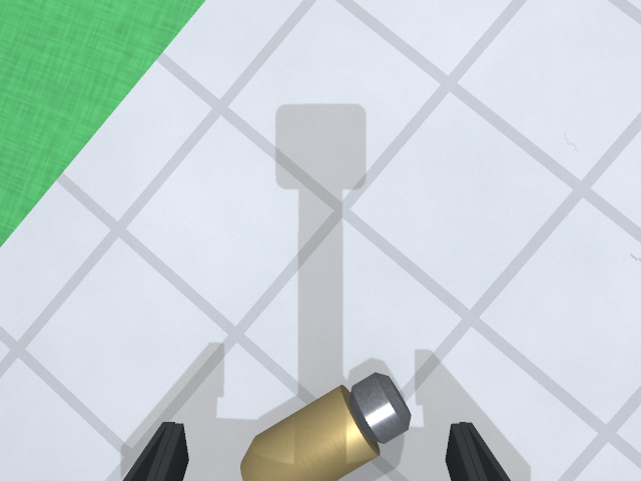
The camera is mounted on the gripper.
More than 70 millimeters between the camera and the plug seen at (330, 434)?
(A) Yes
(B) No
A
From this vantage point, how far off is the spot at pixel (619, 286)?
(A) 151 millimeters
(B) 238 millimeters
A
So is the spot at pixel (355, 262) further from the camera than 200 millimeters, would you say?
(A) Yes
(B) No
B
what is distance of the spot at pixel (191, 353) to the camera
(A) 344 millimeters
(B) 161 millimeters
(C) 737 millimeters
B
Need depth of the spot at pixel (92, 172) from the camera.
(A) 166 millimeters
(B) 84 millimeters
A
